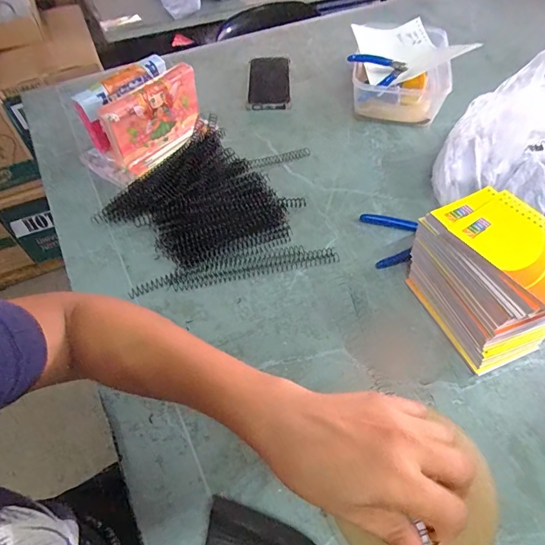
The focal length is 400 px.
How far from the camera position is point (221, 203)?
0.544m

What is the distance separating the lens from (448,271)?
16.46 inches

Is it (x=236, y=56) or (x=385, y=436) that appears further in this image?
(x=236, y=56)

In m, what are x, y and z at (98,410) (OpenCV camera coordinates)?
(-0.568, 0.451, 1.322)

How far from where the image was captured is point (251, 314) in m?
0.473

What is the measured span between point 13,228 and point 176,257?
121.8 cm

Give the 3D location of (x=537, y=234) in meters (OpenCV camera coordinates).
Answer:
(0.246, -0.035, 0.370)

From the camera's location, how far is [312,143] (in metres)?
0.675

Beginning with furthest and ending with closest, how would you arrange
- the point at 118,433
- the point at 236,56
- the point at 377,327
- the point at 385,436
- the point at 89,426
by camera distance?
the point at 89,426, the point at 236,56, the point at 377,327, the point at 118,433, the point at 385,436

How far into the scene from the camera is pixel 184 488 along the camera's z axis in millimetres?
369

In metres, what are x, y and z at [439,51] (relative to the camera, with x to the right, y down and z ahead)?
(0.309, -0.410, 0.742)

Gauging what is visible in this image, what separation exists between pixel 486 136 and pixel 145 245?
48.2 cm

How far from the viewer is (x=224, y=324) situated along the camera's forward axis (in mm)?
467

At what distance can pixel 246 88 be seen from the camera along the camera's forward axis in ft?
2.642

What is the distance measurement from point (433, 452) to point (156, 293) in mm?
367

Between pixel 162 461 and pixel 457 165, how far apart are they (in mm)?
513

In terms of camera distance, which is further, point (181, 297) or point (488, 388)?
point (181, 297)

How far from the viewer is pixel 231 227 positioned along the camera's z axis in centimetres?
53.2

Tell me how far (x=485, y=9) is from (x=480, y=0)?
0.167ft

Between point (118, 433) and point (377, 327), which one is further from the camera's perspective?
point (377, 327)

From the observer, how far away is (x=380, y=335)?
1.460ft

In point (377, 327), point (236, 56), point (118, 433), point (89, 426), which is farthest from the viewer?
point (89, 426)

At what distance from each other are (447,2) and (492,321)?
1.023 m
